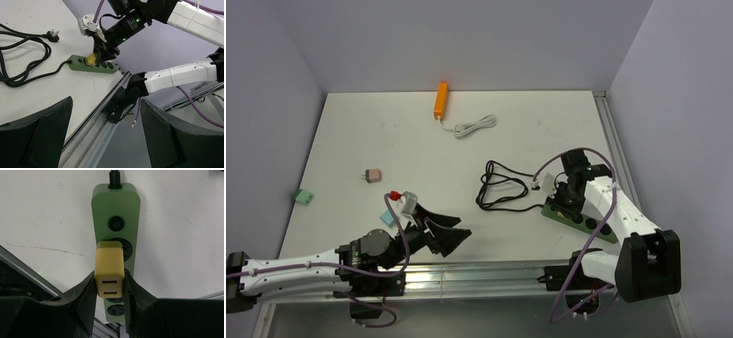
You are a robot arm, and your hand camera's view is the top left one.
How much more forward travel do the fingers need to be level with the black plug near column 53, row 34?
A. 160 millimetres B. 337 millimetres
B
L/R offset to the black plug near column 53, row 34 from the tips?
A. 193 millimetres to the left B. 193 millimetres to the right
A
